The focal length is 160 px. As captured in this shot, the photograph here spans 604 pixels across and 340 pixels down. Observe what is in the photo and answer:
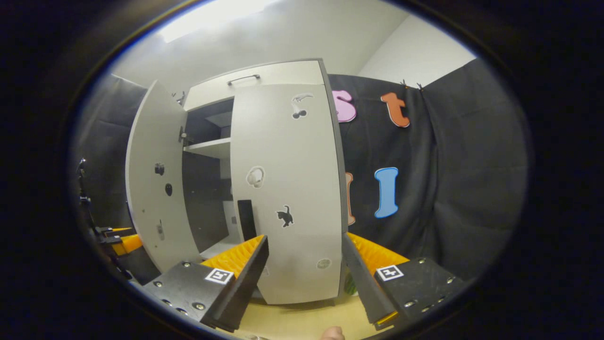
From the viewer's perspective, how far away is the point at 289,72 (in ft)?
1.293

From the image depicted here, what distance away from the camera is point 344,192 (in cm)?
36.8

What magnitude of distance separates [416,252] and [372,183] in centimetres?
69.9

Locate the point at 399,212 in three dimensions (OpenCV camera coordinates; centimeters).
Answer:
(55.0, 25.7, 71.5)

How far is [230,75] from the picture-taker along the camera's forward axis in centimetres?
40.2

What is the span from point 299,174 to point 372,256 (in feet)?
0.958

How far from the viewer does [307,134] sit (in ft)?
1.234

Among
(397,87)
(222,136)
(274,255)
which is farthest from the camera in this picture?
(397,87)

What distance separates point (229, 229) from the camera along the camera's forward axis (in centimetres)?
61.5

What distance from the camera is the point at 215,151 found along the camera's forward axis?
49.4 centimetres

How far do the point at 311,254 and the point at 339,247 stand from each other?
80 mm

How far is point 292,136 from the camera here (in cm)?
37.5

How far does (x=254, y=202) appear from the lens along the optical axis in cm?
36.4

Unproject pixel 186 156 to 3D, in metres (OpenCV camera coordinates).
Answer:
(-0.414, -0.069, 0.416)

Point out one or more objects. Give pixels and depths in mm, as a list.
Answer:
- cabinet (264,78): 394 mm

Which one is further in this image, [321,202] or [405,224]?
[405,224]

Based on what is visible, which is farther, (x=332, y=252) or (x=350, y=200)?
(x=350, y=200)

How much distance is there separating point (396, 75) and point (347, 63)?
92.5 centimetres
